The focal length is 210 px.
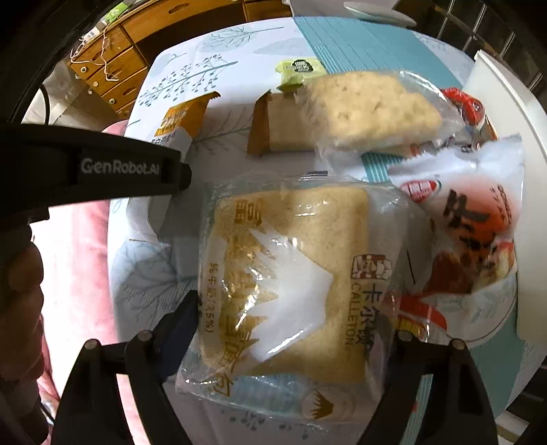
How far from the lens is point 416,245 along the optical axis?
0.124 m

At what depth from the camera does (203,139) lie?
160mm

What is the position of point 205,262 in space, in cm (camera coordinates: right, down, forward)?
(-3.4, 1.3, 9.9)

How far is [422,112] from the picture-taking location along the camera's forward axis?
9.5 cm

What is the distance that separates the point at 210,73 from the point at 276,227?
21.5 cm

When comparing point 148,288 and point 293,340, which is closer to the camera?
point 293,340

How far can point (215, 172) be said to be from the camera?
6.00 inches

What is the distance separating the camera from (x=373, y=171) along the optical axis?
140 mm

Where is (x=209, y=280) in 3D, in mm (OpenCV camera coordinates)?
(-32, 22, 96)

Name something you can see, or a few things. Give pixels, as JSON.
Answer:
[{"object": "white container", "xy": [505, 119]}, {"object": "clear-wrapped square bread", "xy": [291, 280]}]

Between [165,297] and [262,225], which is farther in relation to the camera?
[165,297]

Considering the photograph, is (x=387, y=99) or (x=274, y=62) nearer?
(x=387, y=99)

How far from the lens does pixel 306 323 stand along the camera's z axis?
0.273 feet

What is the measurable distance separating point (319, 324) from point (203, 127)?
0.178 m

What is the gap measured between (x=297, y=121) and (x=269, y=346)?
14.6cm

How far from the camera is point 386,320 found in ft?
0.262

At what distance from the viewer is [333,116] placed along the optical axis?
108 mm

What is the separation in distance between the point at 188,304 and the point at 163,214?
0.235ft
